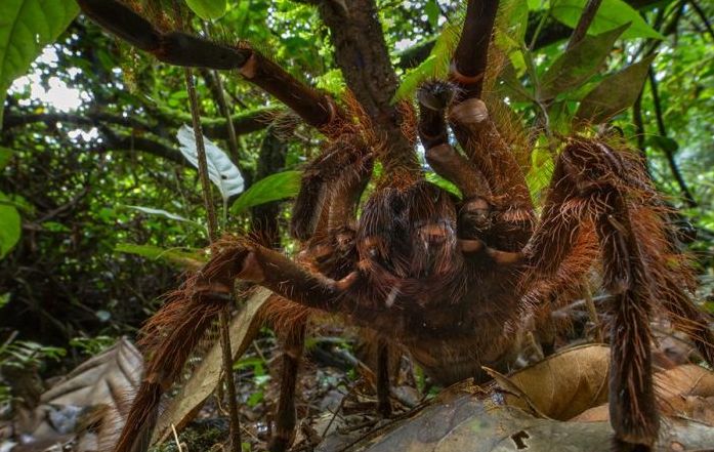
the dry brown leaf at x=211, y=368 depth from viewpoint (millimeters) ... 487
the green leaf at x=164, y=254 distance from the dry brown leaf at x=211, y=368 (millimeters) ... 103
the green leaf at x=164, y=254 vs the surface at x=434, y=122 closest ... surface at x=434, y=122
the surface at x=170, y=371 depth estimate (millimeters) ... 413
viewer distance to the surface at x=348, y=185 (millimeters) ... 480
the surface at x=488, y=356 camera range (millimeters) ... 469
